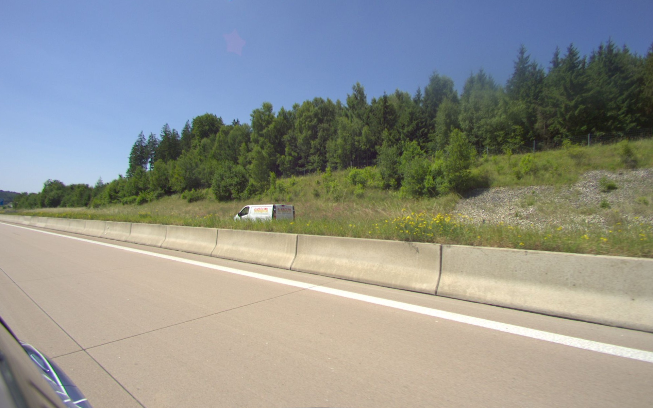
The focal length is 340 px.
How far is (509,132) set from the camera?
42.6m

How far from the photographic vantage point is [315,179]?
56149 millimetres

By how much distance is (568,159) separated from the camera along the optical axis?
32885 mm

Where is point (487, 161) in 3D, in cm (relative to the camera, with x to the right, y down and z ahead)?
(1929, -470, 3936)

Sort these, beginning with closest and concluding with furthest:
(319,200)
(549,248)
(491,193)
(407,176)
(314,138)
(549,248) → (491,193) → (407,176) → (319,200) → (314,138)

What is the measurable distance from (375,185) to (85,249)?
34887 millimetres

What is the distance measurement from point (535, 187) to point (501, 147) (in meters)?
14.0

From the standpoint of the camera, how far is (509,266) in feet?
16.5

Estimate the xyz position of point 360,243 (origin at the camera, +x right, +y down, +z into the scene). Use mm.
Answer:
(789, 797, 6846)

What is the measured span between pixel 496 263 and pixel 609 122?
176 ft

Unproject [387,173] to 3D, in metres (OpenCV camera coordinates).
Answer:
(7.74, -3.37, 39.56)

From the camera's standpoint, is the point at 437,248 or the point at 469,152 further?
the point at 469,152

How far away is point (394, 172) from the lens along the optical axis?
4017 centimetres

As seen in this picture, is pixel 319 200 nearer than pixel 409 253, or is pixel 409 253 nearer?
pixel 409 253

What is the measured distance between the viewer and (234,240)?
968 cm

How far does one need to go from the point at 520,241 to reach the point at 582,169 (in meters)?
32.7

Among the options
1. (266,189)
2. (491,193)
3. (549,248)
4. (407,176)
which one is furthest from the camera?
(266,189)

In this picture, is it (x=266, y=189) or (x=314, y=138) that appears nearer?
(x=266, y=189)

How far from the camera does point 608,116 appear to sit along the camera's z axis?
39.5m

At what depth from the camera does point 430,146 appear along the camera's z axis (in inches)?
2019

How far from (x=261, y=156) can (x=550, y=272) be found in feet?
179

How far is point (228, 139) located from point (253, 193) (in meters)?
28.1

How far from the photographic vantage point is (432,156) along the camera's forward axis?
49562 mm
